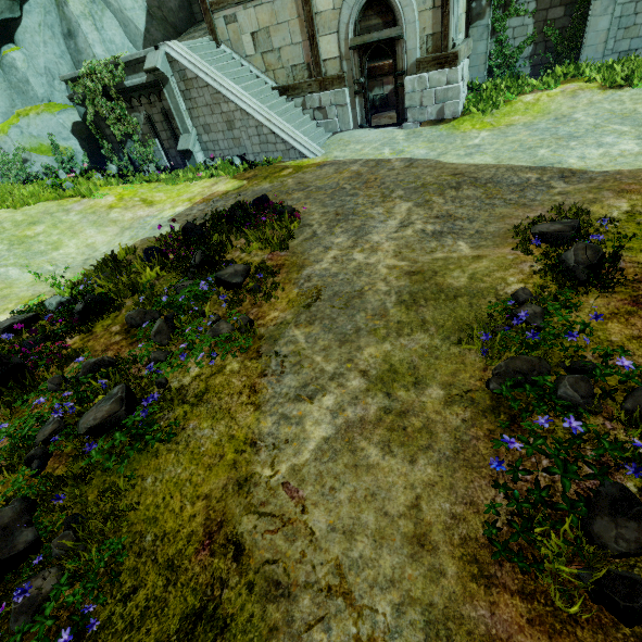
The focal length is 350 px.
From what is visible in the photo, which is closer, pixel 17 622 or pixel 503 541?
pixel 503 541

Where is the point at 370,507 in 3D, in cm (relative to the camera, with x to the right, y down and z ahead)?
(41, 151, 278)

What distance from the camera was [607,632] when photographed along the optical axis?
188 cm

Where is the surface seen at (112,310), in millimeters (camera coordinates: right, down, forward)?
(-3675, -187, 6202)

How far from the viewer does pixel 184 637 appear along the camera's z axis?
7.82ft

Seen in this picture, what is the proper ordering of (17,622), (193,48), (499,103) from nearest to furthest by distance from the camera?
(17,622) → (499,103) → (193,48)

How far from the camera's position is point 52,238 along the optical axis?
31.1ft

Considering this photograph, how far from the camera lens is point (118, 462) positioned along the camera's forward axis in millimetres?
3550

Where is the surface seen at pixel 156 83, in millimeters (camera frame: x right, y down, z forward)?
(-5777, -8384, 12470)

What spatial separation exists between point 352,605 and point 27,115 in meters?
21.6

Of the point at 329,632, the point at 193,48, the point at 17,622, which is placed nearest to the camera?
the point at 329,632

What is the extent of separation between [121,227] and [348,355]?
8.95 metres

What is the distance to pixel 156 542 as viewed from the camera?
292 centimetres

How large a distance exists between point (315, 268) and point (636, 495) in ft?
15.6

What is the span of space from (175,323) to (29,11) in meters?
18.5

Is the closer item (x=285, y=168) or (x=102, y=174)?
(x=285, y=168)

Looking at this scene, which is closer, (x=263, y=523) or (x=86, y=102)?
(x=263, y=523)

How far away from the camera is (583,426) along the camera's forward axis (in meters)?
2.77

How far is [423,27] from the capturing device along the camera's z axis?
10.5 meters

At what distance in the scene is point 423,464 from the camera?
296 cm

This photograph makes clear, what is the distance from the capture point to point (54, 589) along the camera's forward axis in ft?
8.78

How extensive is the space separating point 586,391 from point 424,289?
7.75ft

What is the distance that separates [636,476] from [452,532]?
1299 mm
